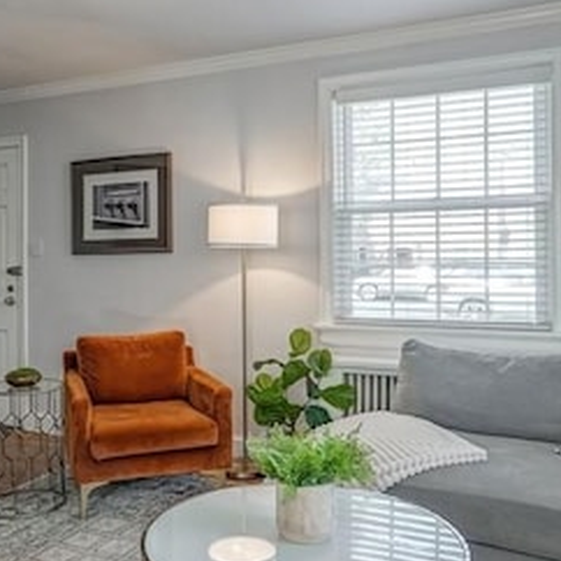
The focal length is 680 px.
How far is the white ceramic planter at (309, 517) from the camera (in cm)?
179.1
